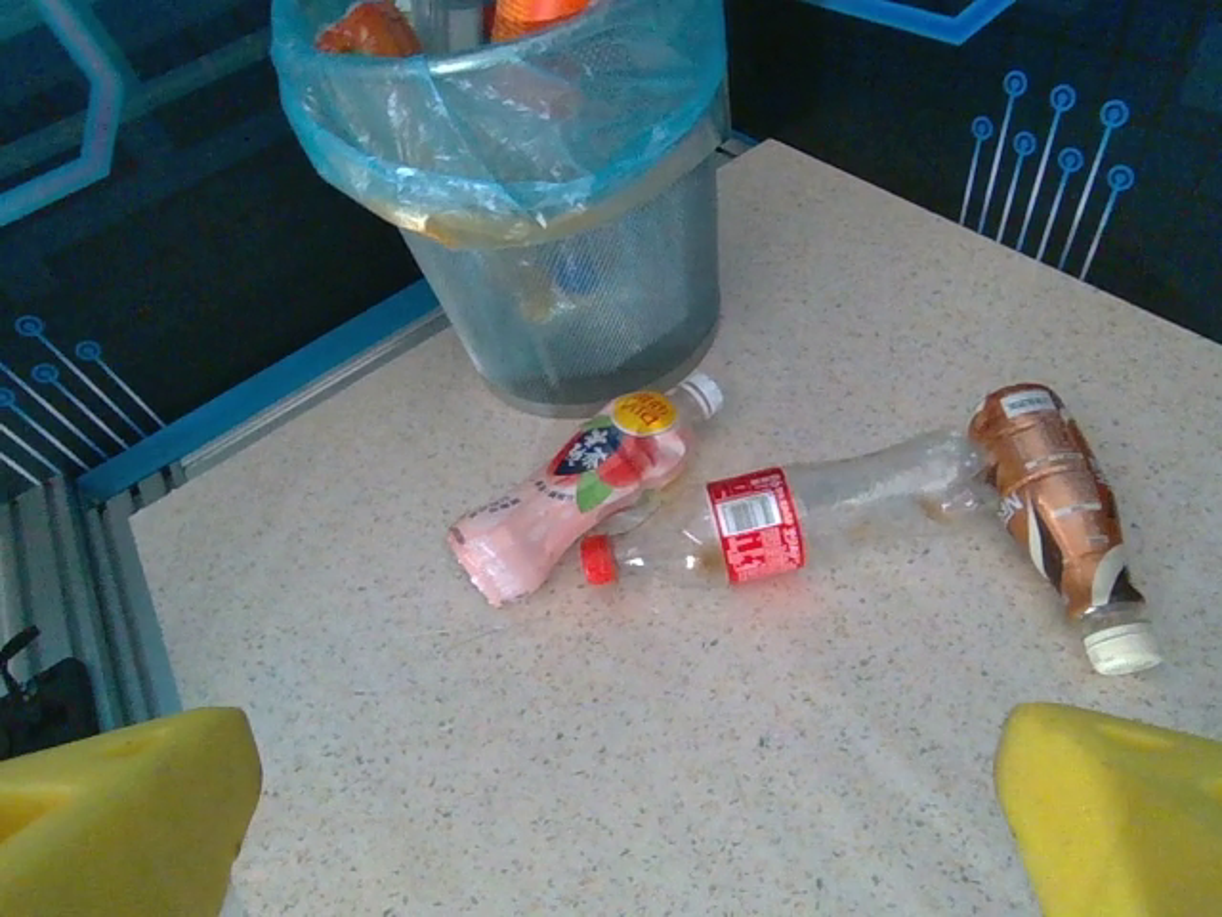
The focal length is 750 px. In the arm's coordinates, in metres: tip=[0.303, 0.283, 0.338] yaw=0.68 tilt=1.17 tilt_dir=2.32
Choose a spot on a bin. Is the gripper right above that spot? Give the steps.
Bin: pixel (573, 287)
Spot straight below the gripper: below the image
Offset right in the image ≈ -0.058 m
Offset up in the image ≈ 0.349 m
Image right, in the arm's axes = (cos(yaw), sin(yaw)) = (cos(0.68), sin(0.68)) = (0.778, 0.629)
Image up, in the arm's axes = (-sin(yaw), cos(yaw)) = (-0.629, 0.778)
Move = offset right × image right + offset up × image up = -0.058 × (0.778, 0.629) + 0.349 × (-0.629, 0.778) = (-0.265, 0.235) m
Target = tip + move = (0.303, 0.283) + (-0.265, 0.235) = (0.038, 0.518) m
Length of the move = √((-0.265)² + 0.235²) = 0.354 m
Lined up (within 0.02 m)? 0.354 ≥ 0.02, so no
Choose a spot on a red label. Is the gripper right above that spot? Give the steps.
Red label: pixel (760, 528)
Spot straight below the gripper: below the image
Offset right in the image ≈ 0.036 m
Offset up in the image ≈ 0.213 m
Image right, in the arm's axes = (cos(yaw), sin(yaw)) = (cos(0.68), sin(0.68)) = (0.778, 0.629)
Image up, in the arm's axes = (-sin(yaw), cos(yaw)) = (-0.629, 0.778)
Move = offset right × image right + offset up × image up = 0.036 × (0.778, 0.629) + 0.213 × (-0.629, 0.778) = (-0.106, 0.188) m
Target = tip + move = (0.303, 0.283) + (-0.106, 0.188) = (0.197, 0.471) m
Length of the move = √((-0.106)² + 0.188²) = 0.216 m
Lined up (within 0.02 m)? 0.216 ≥ 0.02, so no
